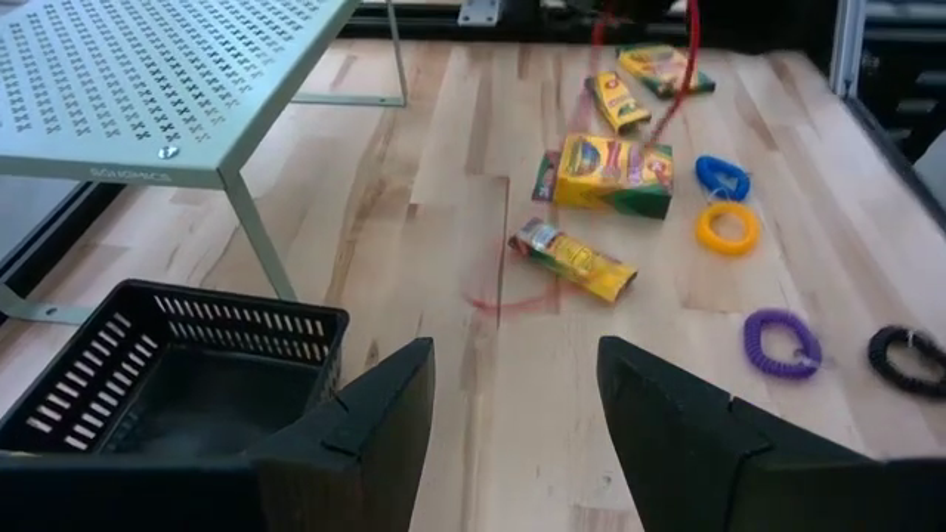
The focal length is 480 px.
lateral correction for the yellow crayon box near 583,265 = right
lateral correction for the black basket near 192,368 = left
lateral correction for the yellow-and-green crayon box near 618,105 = right
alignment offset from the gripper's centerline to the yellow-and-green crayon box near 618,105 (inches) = right by 5.3 and up by 1.9
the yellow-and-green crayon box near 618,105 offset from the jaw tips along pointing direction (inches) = 16.7
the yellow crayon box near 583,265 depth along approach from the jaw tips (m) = 0.233
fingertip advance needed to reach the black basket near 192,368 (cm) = 17.7
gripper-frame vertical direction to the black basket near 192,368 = down
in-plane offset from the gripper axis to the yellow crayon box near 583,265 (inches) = right by 2.6 and down by 2.4
